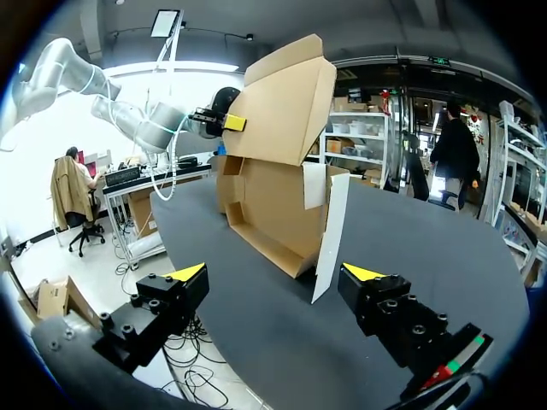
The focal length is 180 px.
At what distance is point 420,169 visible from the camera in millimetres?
1195

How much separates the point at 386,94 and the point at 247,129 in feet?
8.626

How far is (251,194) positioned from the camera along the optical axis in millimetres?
329

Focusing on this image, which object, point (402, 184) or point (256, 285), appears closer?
point (256, 285)

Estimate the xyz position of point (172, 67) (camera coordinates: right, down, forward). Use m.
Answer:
(-0.820, -1.090, 0.930)

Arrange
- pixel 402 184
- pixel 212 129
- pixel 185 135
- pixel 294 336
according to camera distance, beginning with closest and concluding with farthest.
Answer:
pixel 294 336, pixel 212 129, pixel 402 184, pixel 185 135

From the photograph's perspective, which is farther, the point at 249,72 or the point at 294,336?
the point at 249,72

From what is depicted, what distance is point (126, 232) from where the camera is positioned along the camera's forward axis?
4.833 feet

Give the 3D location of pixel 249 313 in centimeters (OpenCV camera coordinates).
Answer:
(-2.8, 11.3, 16.1)

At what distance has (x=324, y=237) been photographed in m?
0.150

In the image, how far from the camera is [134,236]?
1.321 meters

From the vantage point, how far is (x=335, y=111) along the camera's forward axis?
8.542 feet

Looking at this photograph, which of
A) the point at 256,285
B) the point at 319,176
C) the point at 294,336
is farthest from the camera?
the point at 256,285

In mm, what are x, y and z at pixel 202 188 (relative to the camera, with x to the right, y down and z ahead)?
(-274, -64, 638)

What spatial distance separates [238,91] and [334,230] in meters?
0.332

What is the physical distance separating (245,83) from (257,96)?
0.079 meters

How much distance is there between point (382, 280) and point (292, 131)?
159 millimetres

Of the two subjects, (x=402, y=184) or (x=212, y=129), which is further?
(x=402, y=184)

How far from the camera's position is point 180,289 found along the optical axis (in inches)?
2.90

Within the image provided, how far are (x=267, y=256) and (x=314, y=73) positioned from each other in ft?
0.808

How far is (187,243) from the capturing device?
0.287 m

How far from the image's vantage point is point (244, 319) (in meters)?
0.154

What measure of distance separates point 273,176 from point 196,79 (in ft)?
11.884
